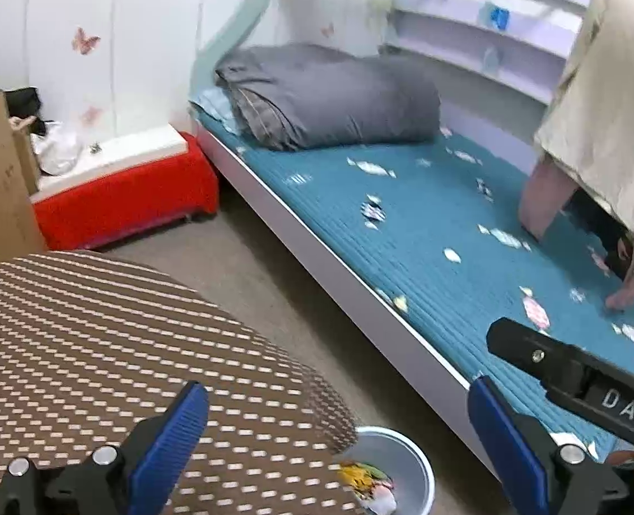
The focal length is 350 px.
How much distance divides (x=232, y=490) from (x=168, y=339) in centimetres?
12.3

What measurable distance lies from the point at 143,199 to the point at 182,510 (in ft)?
4.439

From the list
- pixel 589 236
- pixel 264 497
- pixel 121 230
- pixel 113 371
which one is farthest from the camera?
pixel 121 230

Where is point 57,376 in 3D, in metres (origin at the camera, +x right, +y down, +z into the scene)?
(-0.203, 0.085, 0.199)

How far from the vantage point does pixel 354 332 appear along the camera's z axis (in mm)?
1158

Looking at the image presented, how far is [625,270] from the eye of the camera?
2.743 feet

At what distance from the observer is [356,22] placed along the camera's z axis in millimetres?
1651

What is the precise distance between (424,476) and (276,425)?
55.2 cm

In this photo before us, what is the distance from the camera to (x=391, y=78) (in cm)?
129.2

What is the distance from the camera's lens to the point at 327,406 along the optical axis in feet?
1.061

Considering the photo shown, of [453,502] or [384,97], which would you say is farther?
[384,97]

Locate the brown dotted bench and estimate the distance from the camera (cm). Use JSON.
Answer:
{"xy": [110, 362], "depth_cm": 21.8}

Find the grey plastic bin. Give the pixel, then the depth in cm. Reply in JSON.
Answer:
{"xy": [404, 480], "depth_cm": 65.2}

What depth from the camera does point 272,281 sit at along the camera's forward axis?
1310 millimetres

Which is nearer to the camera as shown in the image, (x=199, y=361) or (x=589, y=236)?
(x=199, y=361)

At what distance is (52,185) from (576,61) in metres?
1.704

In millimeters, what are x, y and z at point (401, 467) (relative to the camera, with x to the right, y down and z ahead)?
(187, 469, 655)

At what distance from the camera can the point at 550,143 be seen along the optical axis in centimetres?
67.5

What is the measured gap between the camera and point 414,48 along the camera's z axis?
1.682m
